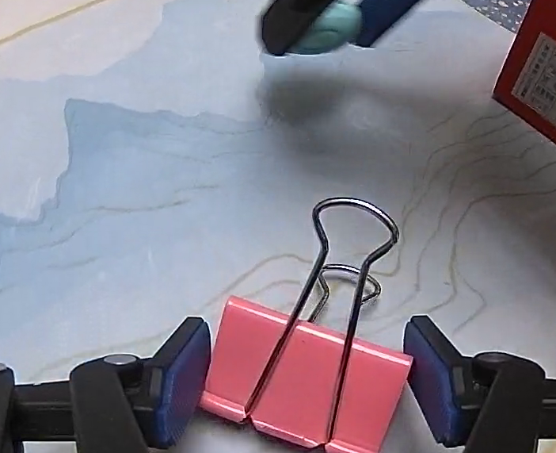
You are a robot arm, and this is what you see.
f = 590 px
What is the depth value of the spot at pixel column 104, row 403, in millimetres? That's 88 mm.
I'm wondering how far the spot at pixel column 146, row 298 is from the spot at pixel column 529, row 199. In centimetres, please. ~16.2 cm
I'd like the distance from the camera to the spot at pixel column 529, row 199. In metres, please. About 0.238 m from the camera.
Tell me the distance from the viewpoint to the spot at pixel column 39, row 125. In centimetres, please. The camera is 22.5 cm from the spot at pixel column 39, row 125.
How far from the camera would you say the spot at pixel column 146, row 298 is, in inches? Maybe 7.3 in.
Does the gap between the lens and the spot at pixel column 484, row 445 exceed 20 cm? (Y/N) N
